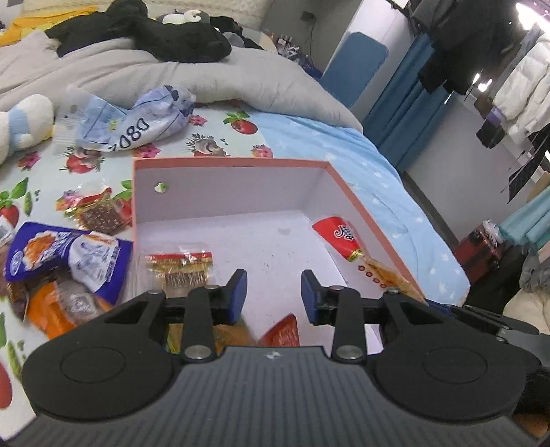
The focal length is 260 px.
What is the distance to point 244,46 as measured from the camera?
106.0cm

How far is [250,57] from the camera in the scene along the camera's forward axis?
0.837 meters

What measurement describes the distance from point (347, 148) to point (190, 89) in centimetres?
48.4

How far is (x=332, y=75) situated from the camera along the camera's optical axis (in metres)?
1.584

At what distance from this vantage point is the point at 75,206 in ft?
1.010

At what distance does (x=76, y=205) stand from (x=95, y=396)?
38.6 centimetres

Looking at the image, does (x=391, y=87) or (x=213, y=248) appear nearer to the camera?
(x=213, y=248)

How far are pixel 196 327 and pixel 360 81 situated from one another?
1720 mm

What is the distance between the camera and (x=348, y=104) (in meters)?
1.541

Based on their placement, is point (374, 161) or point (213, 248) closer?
point (213, 248)

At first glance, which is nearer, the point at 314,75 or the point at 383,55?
the point at 383,55

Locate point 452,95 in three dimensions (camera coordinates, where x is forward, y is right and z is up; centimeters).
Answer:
(152.5, 143.5, 97.7)

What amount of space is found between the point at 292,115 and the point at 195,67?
32.2 centimetres

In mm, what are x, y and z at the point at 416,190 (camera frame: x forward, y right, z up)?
(2084, 1297, 236)

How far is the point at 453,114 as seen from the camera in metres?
1.621

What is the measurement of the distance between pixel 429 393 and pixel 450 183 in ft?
7.514

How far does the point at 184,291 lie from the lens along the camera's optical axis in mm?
297

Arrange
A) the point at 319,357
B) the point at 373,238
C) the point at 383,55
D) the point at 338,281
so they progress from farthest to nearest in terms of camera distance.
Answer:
the point at 383,55 > the point at 338,281 > the point at 373,238 > the point at 319,357

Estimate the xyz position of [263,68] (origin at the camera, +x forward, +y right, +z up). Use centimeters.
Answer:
(77.3, -3.6, 50.5)

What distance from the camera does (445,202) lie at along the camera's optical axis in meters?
1.855

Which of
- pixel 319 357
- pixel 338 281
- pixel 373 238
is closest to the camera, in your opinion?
pixel 319 357

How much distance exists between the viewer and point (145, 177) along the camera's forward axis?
11.55 inches

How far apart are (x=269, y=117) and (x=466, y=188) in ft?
6.081
